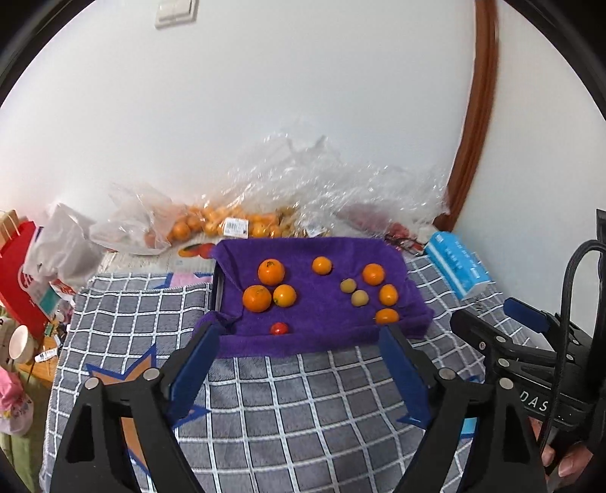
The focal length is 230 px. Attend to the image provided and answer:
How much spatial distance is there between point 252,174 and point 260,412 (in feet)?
1.319

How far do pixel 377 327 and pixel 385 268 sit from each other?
0.525 ft

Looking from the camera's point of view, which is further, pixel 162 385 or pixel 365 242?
pixel 365 242

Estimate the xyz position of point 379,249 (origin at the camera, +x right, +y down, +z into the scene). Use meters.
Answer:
(0.164, -0.028, 0.454)

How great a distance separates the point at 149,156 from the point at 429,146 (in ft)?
2.340

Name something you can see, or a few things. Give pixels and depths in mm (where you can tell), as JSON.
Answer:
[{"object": "small red tomato", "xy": [279, 328], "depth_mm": 298}, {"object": "blue tissue pack", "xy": [456, 265], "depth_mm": 397}, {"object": "purple towel", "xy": [322, 334], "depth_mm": 285}, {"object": "red paper bag", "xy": [14, 273]}]

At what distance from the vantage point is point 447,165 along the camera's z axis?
1.855 ft

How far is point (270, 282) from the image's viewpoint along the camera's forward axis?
36.5 cm

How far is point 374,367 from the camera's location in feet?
0.949

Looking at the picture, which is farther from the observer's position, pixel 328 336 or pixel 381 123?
pixel 381 123

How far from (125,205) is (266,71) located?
36.4 centimetres

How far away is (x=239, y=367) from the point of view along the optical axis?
27.2 centimetres

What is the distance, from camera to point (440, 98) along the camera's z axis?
420 millimetres

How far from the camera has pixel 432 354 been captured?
298 millimetres

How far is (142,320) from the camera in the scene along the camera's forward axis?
295mm

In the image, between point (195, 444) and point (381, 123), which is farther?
point (381, 123)

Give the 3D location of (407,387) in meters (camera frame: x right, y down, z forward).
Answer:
(0.044, 0.050, 0.078)

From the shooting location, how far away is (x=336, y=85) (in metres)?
0.391
